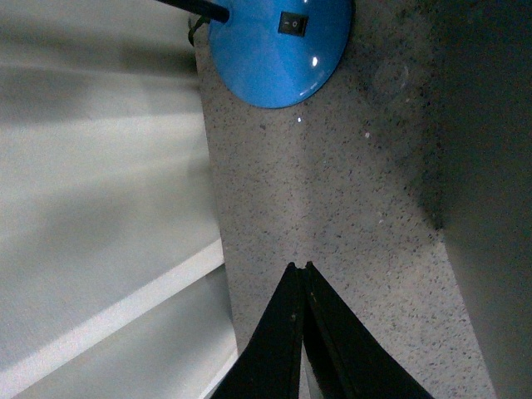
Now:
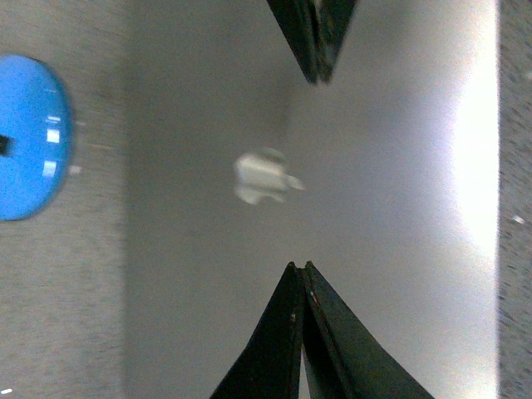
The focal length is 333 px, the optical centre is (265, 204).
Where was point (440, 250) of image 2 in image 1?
out of view
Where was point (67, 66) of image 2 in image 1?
out of view
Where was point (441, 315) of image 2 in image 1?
out of view
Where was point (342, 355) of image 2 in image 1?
on the gripper
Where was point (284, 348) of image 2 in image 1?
on the gripper
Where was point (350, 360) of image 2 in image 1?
on the gripper
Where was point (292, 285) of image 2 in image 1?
on the gripper
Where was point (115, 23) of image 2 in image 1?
out of view
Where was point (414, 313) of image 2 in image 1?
out of view
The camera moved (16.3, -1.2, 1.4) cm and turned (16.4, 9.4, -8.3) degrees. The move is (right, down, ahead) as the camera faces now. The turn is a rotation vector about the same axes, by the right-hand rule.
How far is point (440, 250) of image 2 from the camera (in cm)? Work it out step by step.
Match in image 1: out of view, so can't triangulate
Estimated depth ≈ 15.3 cm
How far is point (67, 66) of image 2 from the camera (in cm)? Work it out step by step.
Match in image 1: out of view, so can't triangulate
Estimated depth ≈ 30.0 cm
